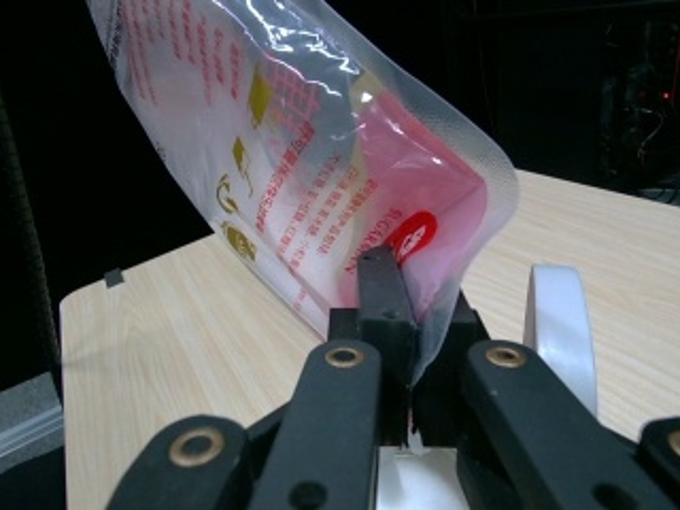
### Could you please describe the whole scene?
A black robotic gripper is holding a clear plastic bag with red and gold printing and a pink area above a light wood-grain table. A white, rounded object stands on the table to the right, partly hidden by the gripper. The background is mostly dark, with a small red light visible at the upper right.

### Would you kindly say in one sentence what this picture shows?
The picture shows a black gripper holding a printed, see-through plastic bag over a light wooden-looking tabletop.

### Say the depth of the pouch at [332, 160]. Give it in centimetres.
11.7cm

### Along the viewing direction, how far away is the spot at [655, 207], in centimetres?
47.9cm

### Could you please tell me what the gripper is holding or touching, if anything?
The gripper is holding a clear plastic bag with red and gold printing.

